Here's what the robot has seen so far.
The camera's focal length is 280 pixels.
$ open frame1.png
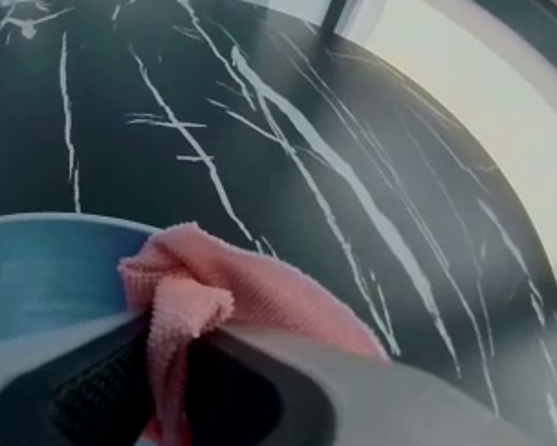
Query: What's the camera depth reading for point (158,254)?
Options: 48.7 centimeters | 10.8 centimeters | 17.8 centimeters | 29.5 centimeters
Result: 10.8 centimeters
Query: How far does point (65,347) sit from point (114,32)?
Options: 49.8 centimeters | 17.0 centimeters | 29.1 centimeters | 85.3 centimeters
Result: 29.1 centimeters
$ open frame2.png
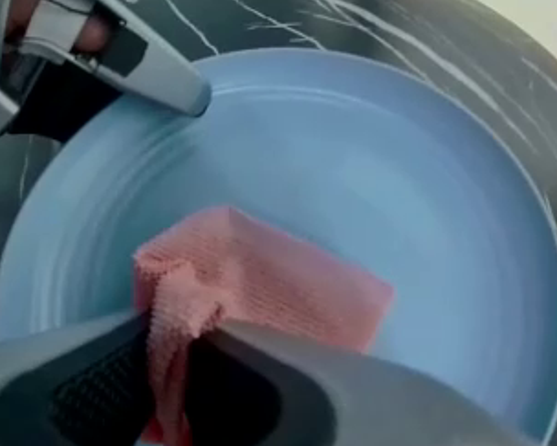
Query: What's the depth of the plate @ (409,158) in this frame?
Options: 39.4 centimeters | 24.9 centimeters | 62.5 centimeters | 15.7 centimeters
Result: 15.7 centimeters
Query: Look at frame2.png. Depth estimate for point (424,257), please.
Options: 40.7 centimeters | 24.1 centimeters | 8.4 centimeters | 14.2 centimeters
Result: 14.2 centimeters
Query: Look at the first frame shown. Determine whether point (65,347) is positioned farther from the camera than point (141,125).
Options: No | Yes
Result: No
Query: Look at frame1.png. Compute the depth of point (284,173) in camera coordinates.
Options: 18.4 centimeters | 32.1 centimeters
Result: 18.4 centimeters
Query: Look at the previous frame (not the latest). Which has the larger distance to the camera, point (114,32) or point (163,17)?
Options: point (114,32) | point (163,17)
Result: point (163,17)
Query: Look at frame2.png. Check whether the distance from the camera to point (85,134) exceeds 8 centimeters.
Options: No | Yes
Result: Yes
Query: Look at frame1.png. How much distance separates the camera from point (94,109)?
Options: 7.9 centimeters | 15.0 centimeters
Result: 15.0 centimeters
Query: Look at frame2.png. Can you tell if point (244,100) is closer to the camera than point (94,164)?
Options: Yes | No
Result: No
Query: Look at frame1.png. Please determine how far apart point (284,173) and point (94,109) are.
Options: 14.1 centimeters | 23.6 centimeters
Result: 14.1 centimeters
